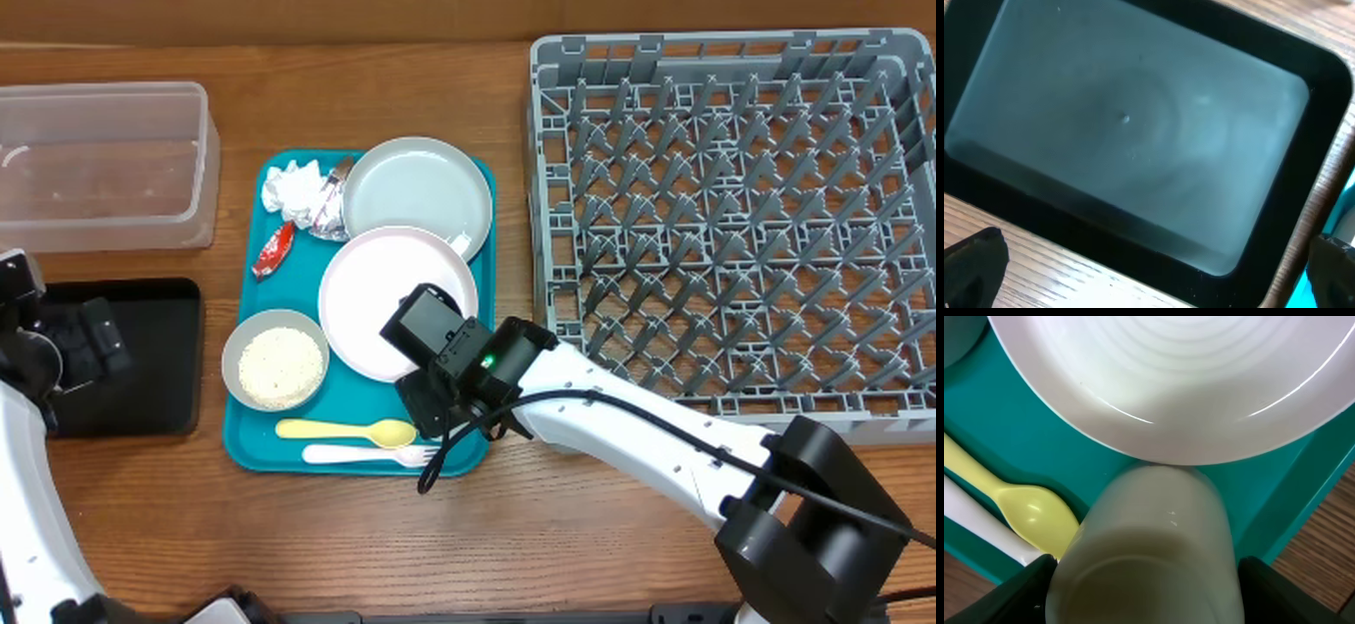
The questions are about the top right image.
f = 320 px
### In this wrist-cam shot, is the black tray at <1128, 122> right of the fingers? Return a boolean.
false

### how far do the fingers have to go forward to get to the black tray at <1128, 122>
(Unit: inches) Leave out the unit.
6.2

